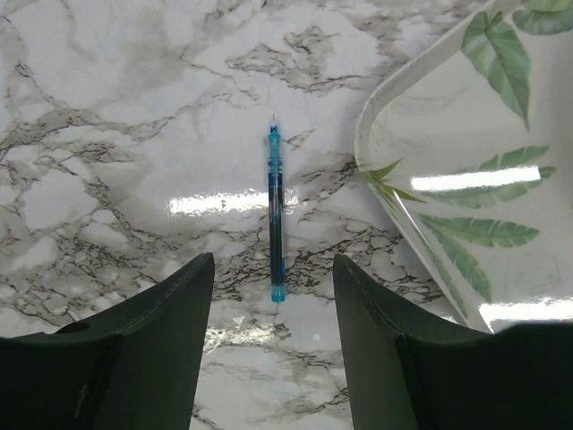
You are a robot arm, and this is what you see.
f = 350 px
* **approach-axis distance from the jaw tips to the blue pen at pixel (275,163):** 93 mm
